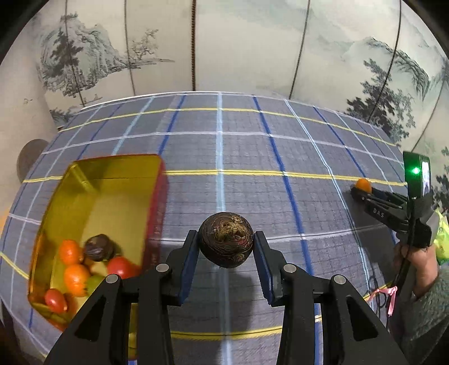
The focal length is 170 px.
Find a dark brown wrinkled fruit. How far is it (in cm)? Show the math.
Location: (226, 239)
Endpoints: (199, 239), (253, 240)
Apparent size = sqrt((253 - 199)**2 + (240 - 239)**2) = 54 px
True size ~ 3.5 cm
Depth = focal length * true size / apparent size = 170 * 3.5 / 54 = 11.0 cm
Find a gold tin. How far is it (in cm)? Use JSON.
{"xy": [118, 179], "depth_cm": 23.9}
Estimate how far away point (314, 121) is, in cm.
40.2
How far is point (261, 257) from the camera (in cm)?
8.5
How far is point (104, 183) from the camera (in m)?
0.233
